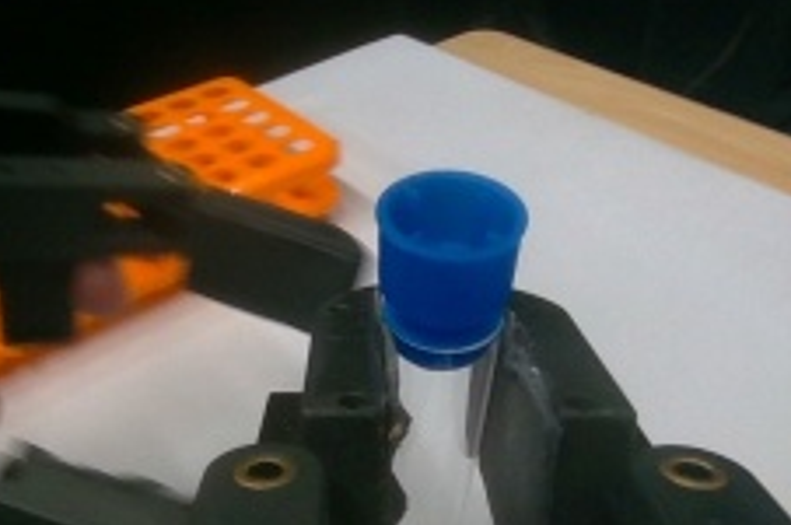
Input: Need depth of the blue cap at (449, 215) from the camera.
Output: 7.3 centimetres.
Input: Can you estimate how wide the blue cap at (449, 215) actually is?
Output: 1.2 centimetres.
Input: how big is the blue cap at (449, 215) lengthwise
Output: 1.9 centimetres.
